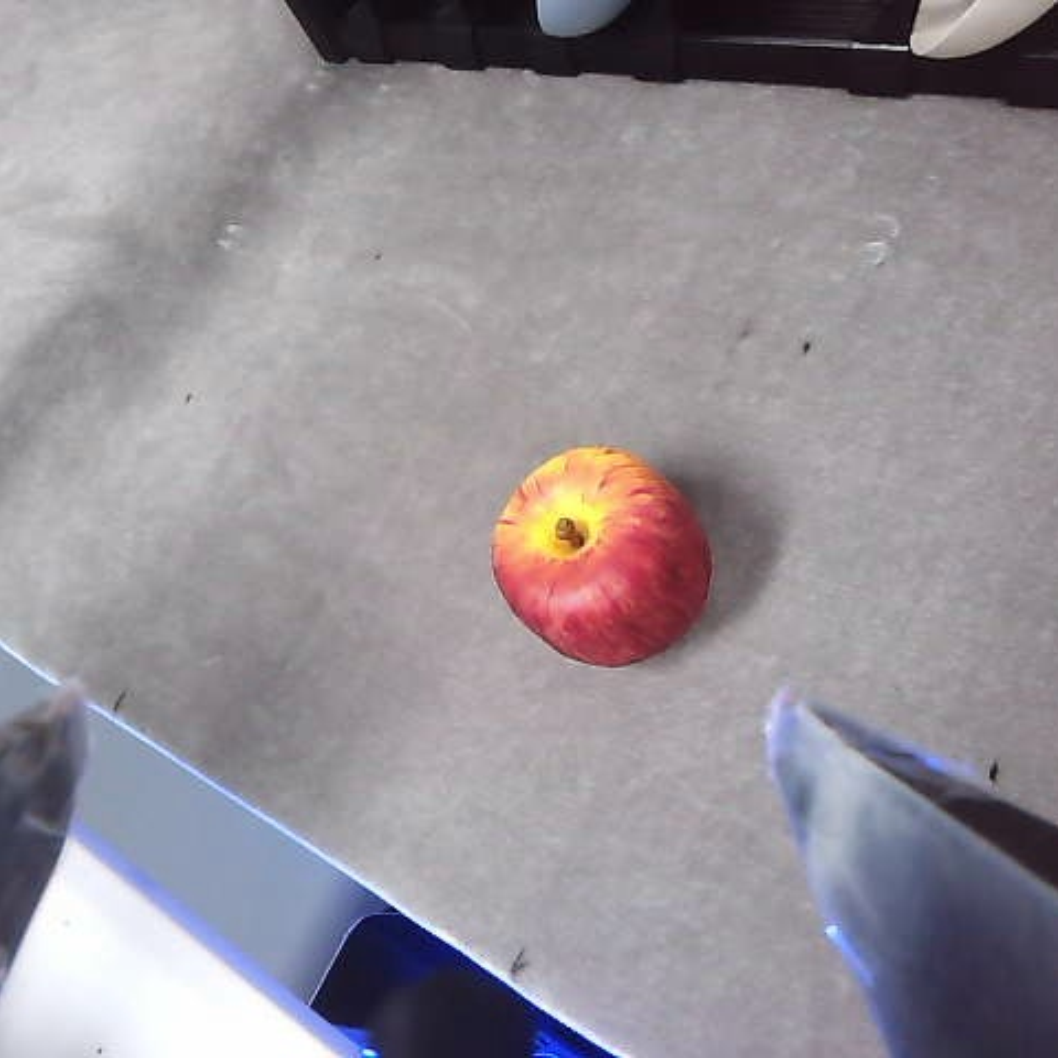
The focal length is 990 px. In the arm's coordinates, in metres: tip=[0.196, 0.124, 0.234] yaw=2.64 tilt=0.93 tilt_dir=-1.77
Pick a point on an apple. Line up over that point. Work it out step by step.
Apple: pixel (602, 554)
Spot straight below the gripper: (698, 929)
Gap right in the picture ≈ -0.007 m
Gap up in the picture ≈ 0.102 m
Picture right, in the arm's axes = (cos(yaw), sin(yaw)) = (cos(2.64), sin(2.64)) = (-0.877, 0.481)
Picture up, in the arm's axes = (-sin(yaw), cos(yaw)) = (-0.481, -0.877)
Move = gap right * picture right + gap up * picture up = -0.007 * (-0.877, 0.481) + 0.102 * (-0.481, -0.877) = (-0.043, -0.093) m
Goal = tip + move = (0.196, 0.124) + (-0.043, -0.093) = (0.153, 0.031) m
Distance to move = sqrt((-0.043)^2 + (-0.093)^2) = 0.102 m
Lined up before moving (within 0.02 m)? 0.102 >= 0.02, so no
